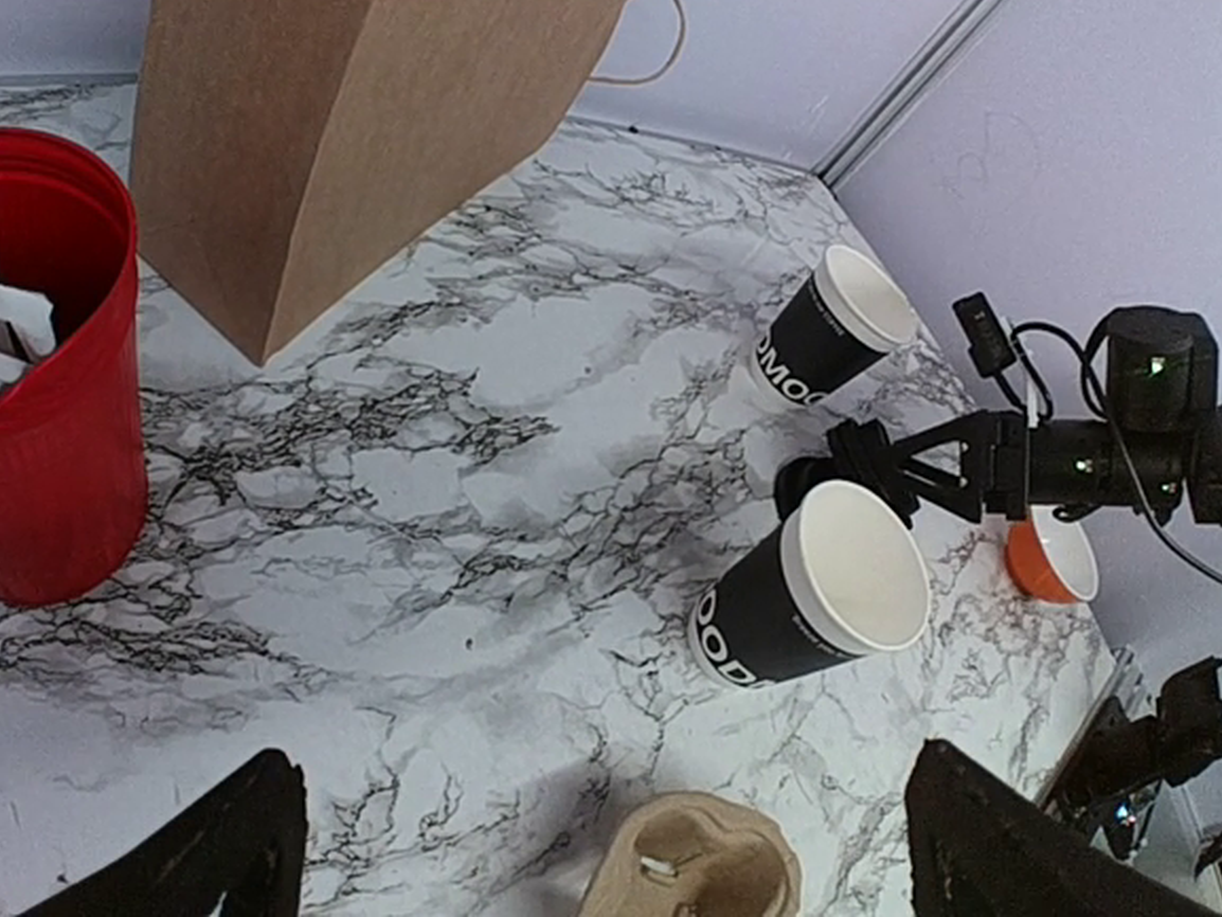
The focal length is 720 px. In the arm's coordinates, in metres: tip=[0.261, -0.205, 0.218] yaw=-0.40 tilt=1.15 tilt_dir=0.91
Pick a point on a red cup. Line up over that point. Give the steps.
Red cup: at (26, 481)
Spot straight below the gripper: (347, 840)
Gap right in the image ≈ -0.130 m
Gap up in the image ≈ 0.071 m
Image right, in the arm's axes = (cos(yaw), sin(yaw)) = (cos(-0.40), sin(-0.40)) = (0.921, -0.389)
Image up, in the arm's axes = (-sin(yaw), cos(yaw)) = (0.389, 0.921)
Move = gap right × image right + gap up × image up = -0.130 × (0.921, -0.389) + 0.071 × (0.389, 0.921) = (-0.092, 0.116) m
New position = tip + move = (0.261, -0.205) + (-0.092, 0.116) = (0.169, -0.089) m
Distance to move = √((-0.092)² + 0.116²) = 0.148 m
Lined up before the move (within 0.02 m)? 0.148 ≥ 0.02, so no
